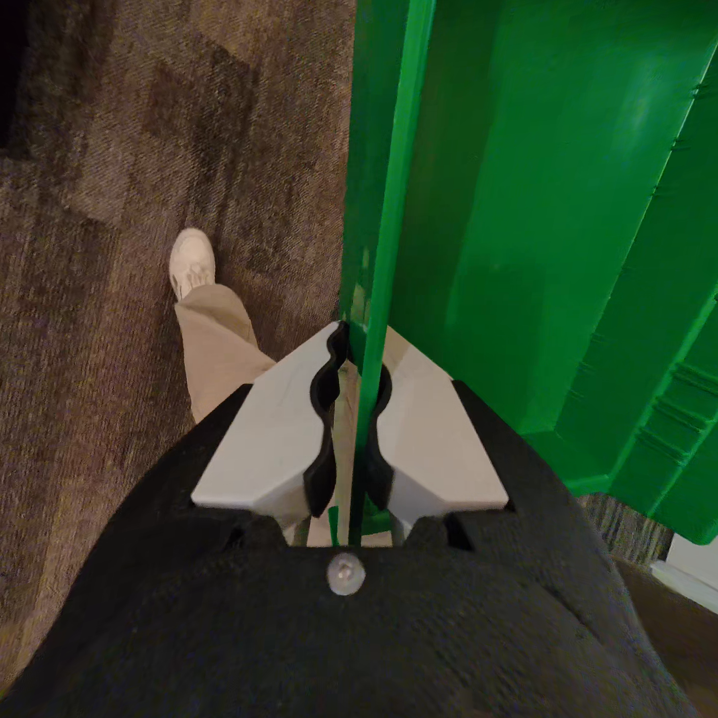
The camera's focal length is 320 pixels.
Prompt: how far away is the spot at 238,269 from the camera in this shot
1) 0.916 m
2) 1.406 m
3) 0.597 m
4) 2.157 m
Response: 1

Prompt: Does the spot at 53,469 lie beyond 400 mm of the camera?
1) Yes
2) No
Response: 1

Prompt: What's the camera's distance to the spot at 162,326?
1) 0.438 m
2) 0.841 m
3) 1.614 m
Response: 2

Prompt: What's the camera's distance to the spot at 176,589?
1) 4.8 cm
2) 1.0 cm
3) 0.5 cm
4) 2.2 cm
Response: 1

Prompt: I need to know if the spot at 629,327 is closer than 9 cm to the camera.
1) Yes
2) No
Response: 2

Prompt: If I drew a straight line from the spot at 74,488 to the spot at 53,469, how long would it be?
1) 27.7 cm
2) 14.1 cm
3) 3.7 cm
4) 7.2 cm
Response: 4

